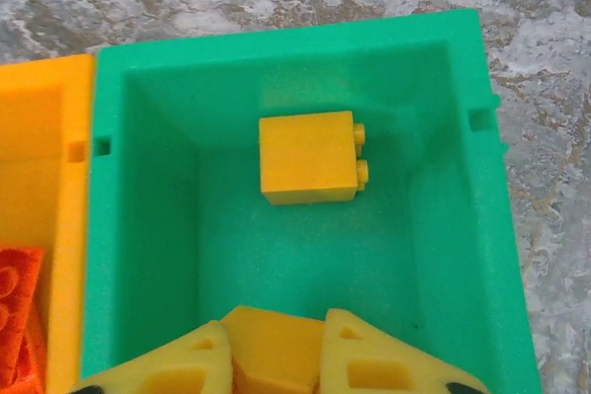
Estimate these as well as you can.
The yellow-orange brick seen at [272, 348] is how far from the camera in mm? Tell me briefly.
82 mm from the camera.

